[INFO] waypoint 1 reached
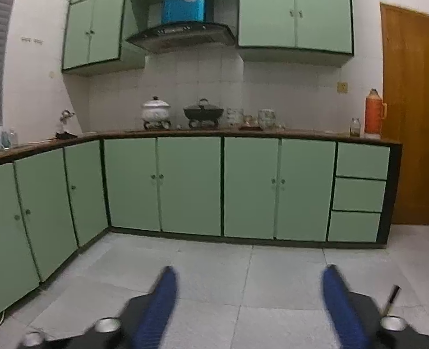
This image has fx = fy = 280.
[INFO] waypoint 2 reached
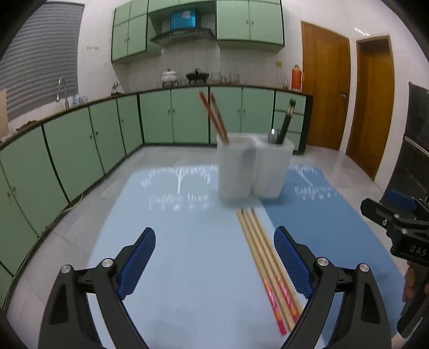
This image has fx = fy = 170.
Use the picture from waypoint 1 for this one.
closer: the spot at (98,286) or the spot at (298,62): The spot at (98,286).
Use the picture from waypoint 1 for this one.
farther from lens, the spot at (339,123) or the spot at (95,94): The spot at (95,94).
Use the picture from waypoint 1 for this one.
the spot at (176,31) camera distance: 5.9 feet.
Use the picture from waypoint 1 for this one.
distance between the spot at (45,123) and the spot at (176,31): 4.2 feet.
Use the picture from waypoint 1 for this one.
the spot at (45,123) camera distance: 6.5 feet.
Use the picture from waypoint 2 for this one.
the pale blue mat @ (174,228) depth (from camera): 0.9 feet.
